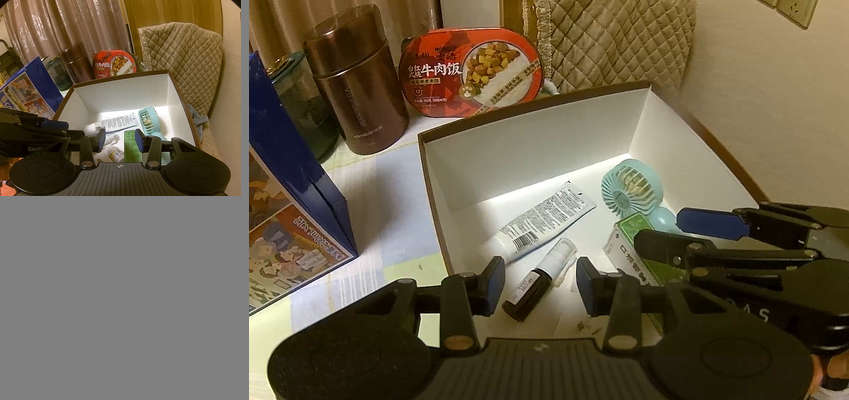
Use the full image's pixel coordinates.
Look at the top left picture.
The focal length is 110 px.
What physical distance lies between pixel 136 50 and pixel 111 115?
0.318 m

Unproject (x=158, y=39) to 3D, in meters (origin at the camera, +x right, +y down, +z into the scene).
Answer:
(0.151, -0.250, 0.365)

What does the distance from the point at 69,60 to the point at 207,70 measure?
23.78 inches

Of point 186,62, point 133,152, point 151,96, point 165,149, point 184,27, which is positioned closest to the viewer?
point 165,149

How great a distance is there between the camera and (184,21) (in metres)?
0.329

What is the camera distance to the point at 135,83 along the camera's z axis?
0.259m

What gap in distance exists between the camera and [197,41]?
1.098ft

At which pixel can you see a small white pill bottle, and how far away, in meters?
[114,153], 0.216 meters

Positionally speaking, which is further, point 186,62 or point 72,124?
point 186,62

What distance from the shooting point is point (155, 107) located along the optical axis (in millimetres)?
307

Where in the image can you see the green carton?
[132, 145]

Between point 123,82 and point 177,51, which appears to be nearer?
point 123,82

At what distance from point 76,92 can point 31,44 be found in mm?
1676

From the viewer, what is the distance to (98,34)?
3.626ft

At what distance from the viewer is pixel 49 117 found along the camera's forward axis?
0.361 m

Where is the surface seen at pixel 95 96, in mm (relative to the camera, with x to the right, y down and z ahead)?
(-64, -21, 296)

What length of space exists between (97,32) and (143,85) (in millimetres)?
1173

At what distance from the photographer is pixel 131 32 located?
0.402 meters

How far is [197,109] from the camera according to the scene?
0.547 m
